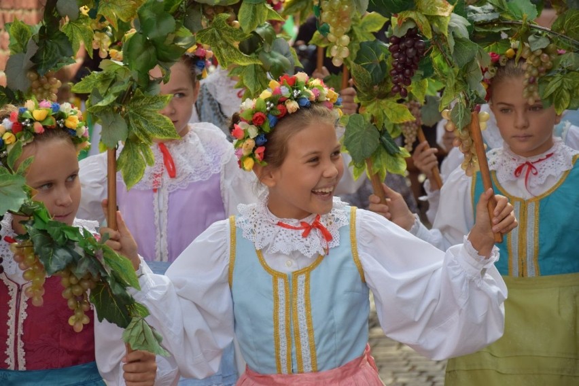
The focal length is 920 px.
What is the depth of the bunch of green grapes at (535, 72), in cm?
311.9
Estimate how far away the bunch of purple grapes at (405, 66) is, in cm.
285.2
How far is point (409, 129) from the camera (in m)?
4.17
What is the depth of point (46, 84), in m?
3.10
